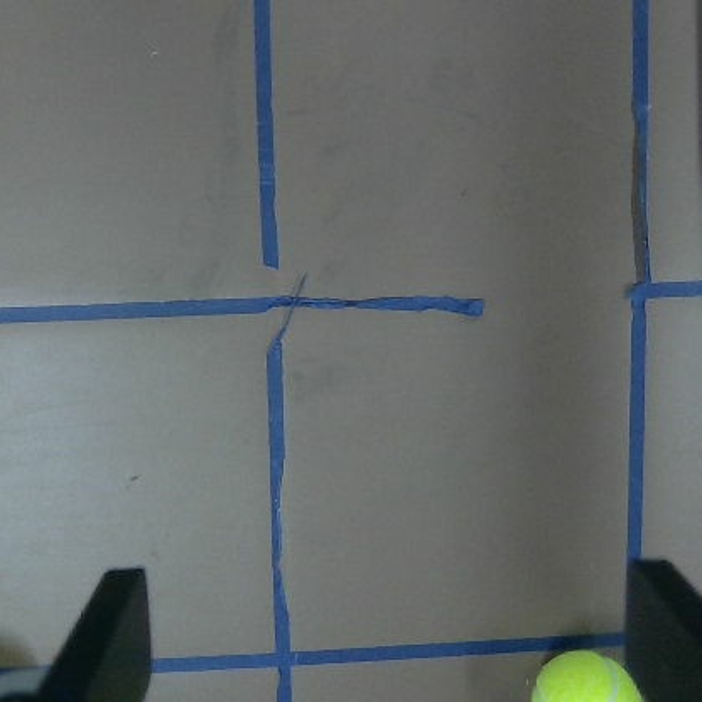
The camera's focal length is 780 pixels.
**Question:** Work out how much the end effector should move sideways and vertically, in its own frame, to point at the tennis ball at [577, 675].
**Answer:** 15cm right, then 22cm down

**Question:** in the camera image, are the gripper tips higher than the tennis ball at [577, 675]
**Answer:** yes

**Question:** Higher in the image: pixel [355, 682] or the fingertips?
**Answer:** the fingertips

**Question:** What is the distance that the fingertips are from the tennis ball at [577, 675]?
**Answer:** 41cm

